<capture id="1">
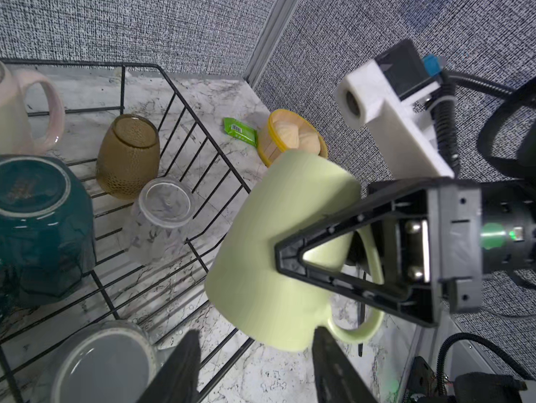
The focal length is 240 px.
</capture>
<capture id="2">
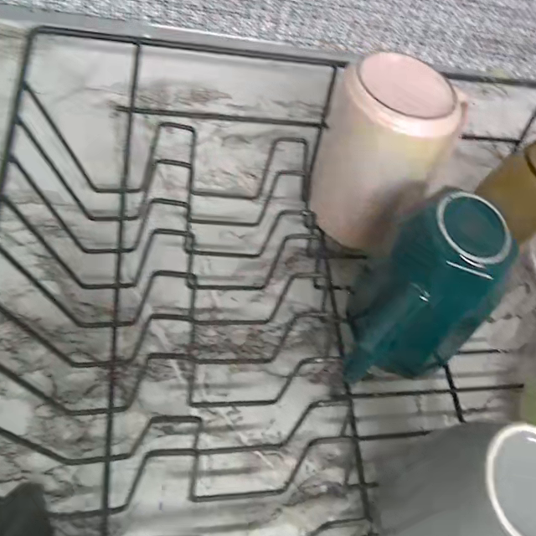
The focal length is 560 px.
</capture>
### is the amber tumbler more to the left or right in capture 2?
right

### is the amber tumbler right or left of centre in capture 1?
left

